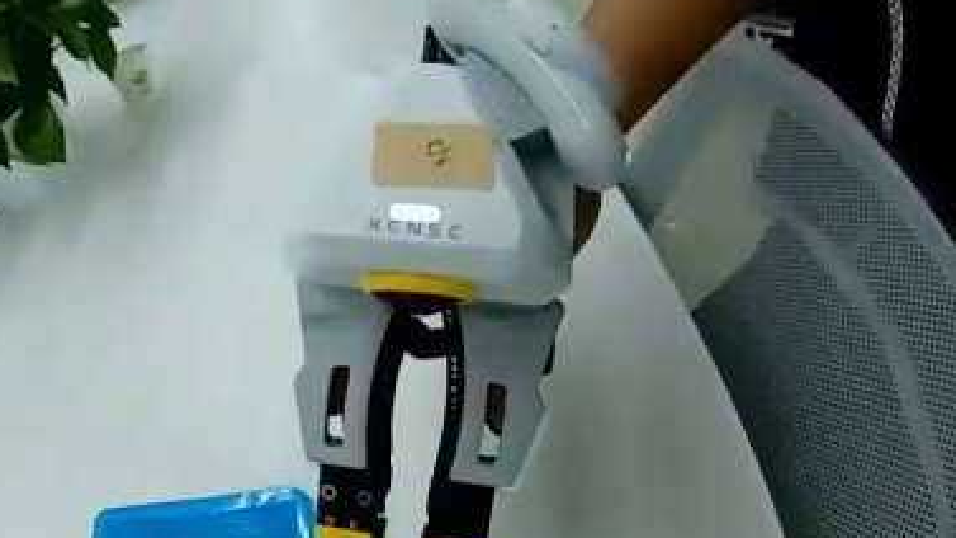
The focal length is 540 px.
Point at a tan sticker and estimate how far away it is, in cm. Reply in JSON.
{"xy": [417, 153], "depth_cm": 10.7}
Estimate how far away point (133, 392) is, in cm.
34.7
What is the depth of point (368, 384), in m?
0.17
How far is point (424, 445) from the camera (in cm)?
29.7
